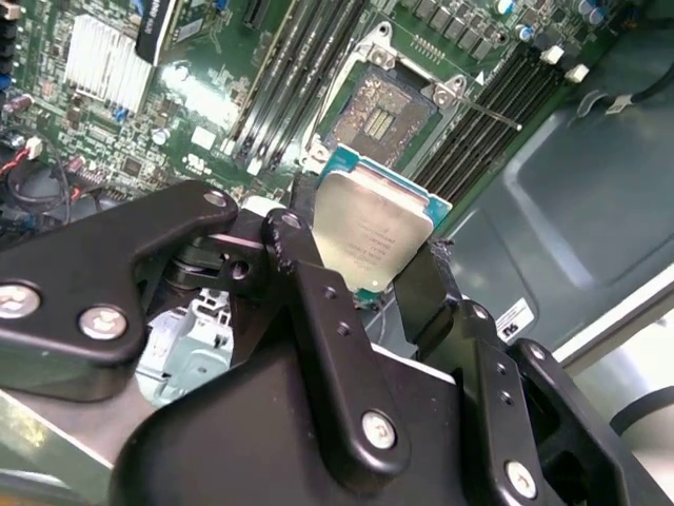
Guess how far the thin lever rod seen at <490, 112> is from the lens. Measure in inches. Leave out the unit.
=> 10.4
Guess how far the cpu seen at <371, 237> is from the lens. Measure in inches. Leave out the unit.
=> 5.8
Guess how far pixel <466, 226> is from the lens. Measure in inches. Leave out the unit.
=> 11.9
Guess how far pixel <130, 395> is from the lens. Measure in inches. Leave out the unit.
=> 2.5
Guess how far pixel <365, 18> is from the lens. Measure in inches. Leave out the unit.
=> 9.3
Guess how far pixel <494, 305> is from the lens. Measure in inches. Leave out the unit.
=> 9.4
Tell me how far into the scene pixel <114, 421> sits, measured from the camera. Measure in inches. Leave out the unit.
=> 2.3
Which of pixel <119, 238> and pixel <511, 44> is the camera farther from?
=> pixel <511, 44>
